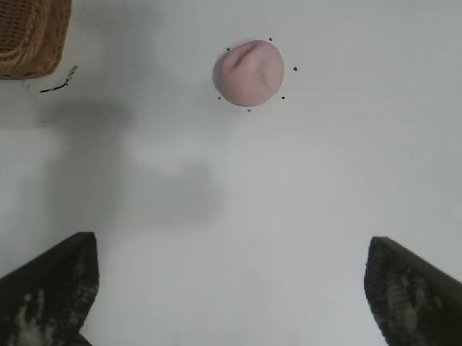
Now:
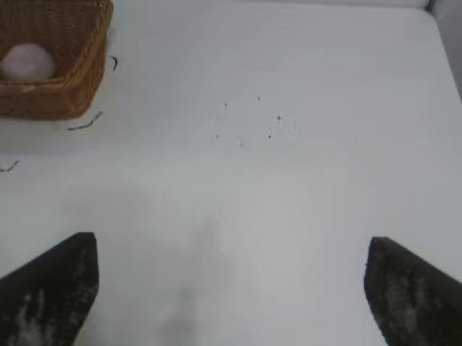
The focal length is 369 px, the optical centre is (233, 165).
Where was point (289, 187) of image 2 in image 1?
[302, 168]
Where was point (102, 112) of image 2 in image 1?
[76, 66]
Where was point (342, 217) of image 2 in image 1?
[359, 205]
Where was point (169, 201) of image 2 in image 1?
[167, 188]
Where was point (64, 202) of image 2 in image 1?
[52, 190]
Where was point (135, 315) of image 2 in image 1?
[143, 316]
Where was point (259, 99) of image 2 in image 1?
[270, 39]
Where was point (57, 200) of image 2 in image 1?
[44, 187]
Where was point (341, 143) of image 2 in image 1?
[366, 105]
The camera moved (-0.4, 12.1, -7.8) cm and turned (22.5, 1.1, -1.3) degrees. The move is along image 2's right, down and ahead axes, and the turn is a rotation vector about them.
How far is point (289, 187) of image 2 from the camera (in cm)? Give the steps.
Same point in image 1: (302, 168)
Lens distortion: small
Corrected for the turn = (302, 168) rotated by (-22.5, -1.1, 1.3) degrees = (298, 323)
Shift in y = 323 - 187 = 136 px
Pixels from centre = 323 - 165 = 158 px
Depth = (focal length * move down - pixels from centre * move ahead) / shift = (369 * 12.1 - 158 * (-7.8)) / 136 = (4464.9 - (-1232.4)) / 136 = 5697.3 / 136 = 41.9 cm
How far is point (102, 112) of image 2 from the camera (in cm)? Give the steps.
Same point in image 1: (76, 66)
Lens distortion: small
Corrected for the turn = (76, 66) rotated by (-22.5, -1.1, 1.3) degrees = (73, 210)
Shift in y = 210 - 112 = 98 px
Pixels from centre = 210 - 165 = 45 px
Depth = (focal length * move down - pixels from centre * move ahead) / shift = (369 * 12.1 - 45 * (-7.8)) / 98 = (4464.9 - (-351)) / 98 = 4815.9 / 98 = 49.1 cm
